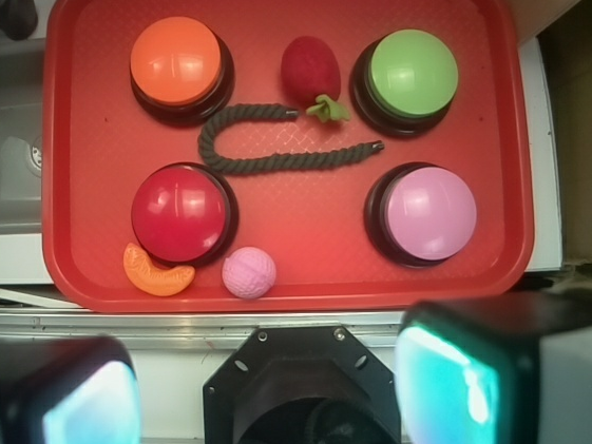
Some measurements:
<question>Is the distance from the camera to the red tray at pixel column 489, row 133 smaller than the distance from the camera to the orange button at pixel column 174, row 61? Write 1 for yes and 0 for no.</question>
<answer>0</answer>
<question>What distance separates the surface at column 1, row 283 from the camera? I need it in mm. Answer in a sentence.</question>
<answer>Along the camera's viewing axis, the surface at column 1, row 283 is 266mm out.</answer>
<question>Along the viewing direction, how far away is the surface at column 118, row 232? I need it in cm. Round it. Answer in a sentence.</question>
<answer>The z-distance from the camera to the surface at column 118, row 232 is 28cm.</answer>
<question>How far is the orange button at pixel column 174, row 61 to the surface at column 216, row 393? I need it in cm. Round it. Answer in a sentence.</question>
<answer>The real-world distance between the orange button at pixel column 174, row 61 and the surface at column 216, row 393 is approximately 25cm.</answer>
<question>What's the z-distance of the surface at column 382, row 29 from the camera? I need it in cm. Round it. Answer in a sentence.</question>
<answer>From the lens, the surface at column 382, row 29 is about 31cm away.</answer>
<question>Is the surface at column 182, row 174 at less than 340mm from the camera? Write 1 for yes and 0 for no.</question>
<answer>1</answer>
